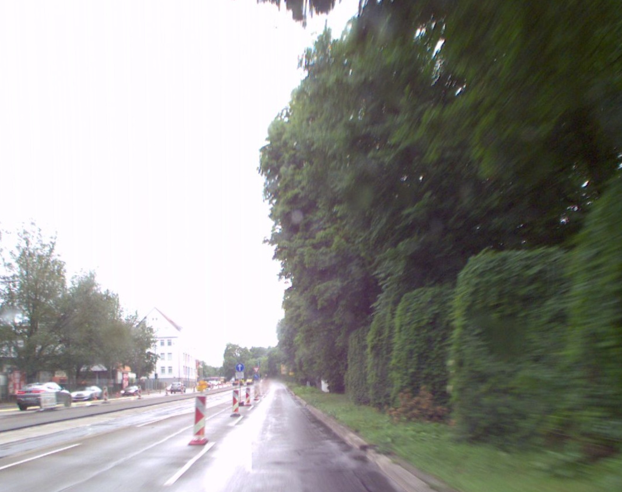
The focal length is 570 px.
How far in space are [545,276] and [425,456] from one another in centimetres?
601

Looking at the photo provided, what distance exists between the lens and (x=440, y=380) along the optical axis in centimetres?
1742

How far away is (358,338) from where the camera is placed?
2919 cm

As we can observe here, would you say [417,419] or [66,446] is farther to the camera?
[417,419]

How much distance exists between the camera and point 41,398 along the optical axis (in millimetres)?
29803

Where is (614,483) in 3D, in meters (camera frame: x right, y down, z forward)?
(3.36, 2.60, 6.14)

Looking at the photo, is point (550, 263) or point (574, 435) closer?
point (574, 435)

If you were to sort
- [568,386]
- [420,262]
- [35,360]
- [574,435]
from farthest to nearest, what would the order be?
[35,360] → [420,262] → [568,386] → [574,435]

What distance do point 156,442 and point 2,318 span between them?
1938 inches

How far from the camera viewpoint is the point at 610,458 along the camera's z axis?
645 centimetres

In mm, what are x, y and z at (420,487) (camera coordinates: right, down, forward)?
(1423, 3076, 7032)

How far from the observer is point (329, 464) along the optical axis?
9966 millimetres

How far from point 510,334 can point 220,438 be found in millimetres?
7719

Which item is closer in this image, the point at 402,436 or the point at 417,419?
the point at 402,436

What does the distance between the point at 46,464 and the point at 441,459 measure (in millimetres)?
7290

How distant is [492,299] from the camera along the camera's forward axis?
43.8 feet

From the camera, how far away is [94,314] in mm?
63188

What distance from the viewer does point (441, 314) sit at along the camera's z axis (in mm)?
18019

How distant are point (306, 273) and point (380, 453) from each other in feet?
79.1

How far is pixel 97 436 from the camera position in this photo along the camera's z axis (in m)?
15.4

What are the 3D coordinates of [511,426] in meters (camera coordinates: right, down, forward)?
(3.83, 3.41, 10.71)

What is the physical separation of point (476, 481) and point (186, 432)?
12.0 meters

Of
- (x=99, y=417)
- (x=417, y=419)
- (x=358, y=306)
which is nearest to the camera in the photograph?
(x=417, y=419)
